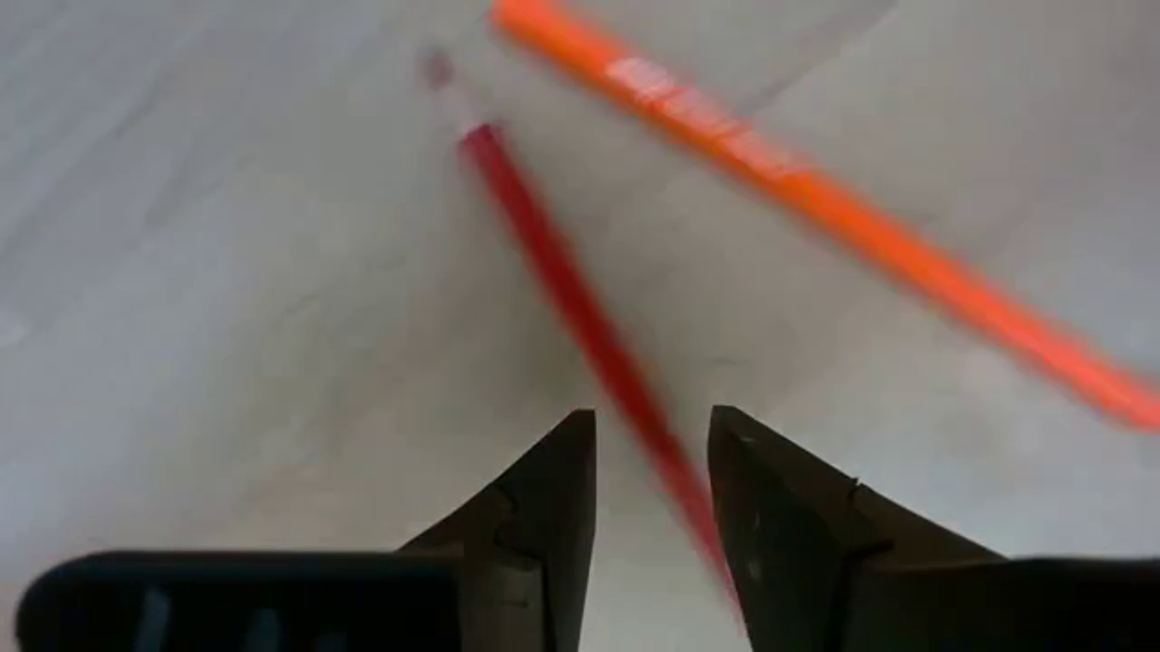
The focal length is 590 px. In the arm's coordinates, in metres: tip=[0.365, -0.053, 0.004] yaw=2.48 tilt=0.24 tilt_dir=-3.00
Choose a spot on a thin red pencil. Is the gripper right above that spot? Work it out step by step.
Thin red pencil: at (579, 325)
Going straight down, the gripper lands at: (625, 416)
Offset right in the image ≈ -0.009 m
Offset up in the image ≈ 0.020 m
Image right, in the arm's axes = (cos(yaw), sin(yaw)) = (cos(2.48), sin(2.48)) = (-0.789, 0.614)
Image up, in the arm's axes = (-sin(yaw), cos(yaw)) = (-0.614, -0.789)
Move = offset right · image right + offset up · image up = -0.009 · (-0.789, 0.614) + 0.020 · (-0.614, -0.789) = (-0.005, -0.021) m
Target = tip + move = (0.365, -0.053) + (-0.005, -0.021) = (0.360, -0.074) m
Distance to move = √((-0.005)² + (-0.021)²) = 0.022 m
Lined up (within 0.02 m)? 0.022 ≥ 0.02, so no
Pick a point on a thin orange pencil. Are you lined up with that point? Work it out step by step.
Thin orange pencil: at (820, 200)
Going straight down, the gripper lands at: (625, 416)
Offset right in the image ≈ 0.040 m
Offset up in the image ≈ 0.044 m
Image right, in the arm's axes = (cos(yaw), sin(yaw)) = (cos(2.48), sin(2.48)) = (-0.789, 0.614)
Image up, in the arm's axes = (-sin(yaw), cos(yaw)) = (-0.614, -0.789)
Move = offset right · image right + offset up · image up = 0.040 · (-0.789, 0.614) + 0.044 · (-0.614, -0.789) = (-0.059, -0.010) m
Target = tip + move = (0.365, -0.053) + (-0.059, -0.010) = (0.306, -0.063) m
Distance to move = √((-0.059)² + (-0.010)²) = 0.060 m
Lined up (within 0.02 m)? 0.060 ≥ 0.02, so no
